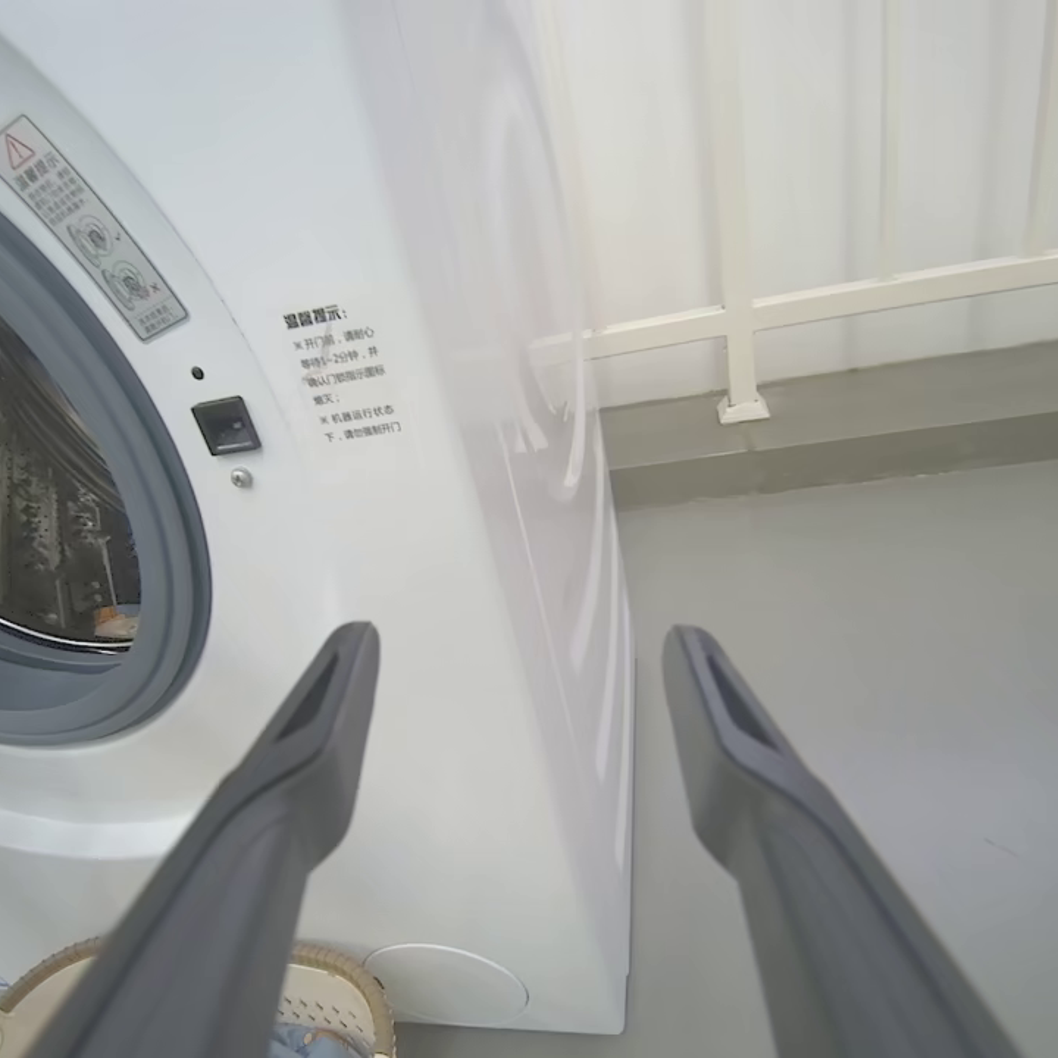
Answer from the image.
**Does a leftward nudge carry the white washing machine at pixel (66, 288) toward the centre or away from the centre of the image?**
Away from the centre

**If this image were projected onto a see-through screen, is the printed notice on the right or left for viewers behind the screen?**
Right

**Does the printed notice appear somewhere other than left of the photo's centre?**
No

